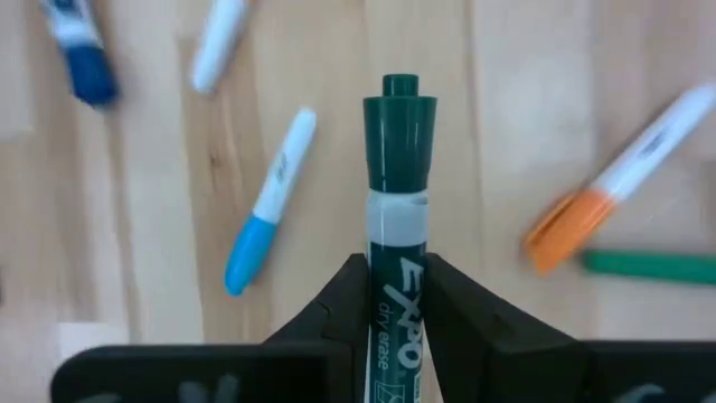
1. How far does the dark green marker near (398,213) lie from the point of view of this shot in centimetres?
Roughly 8.9 cm
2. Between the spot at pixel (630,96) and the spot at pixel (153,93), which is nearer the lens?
The spot at pixel (630,96)
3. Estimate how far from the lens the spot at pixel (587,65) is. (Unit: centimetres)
Roughly 14.1 cm
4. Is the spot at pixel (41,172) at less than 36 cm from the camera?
Yep
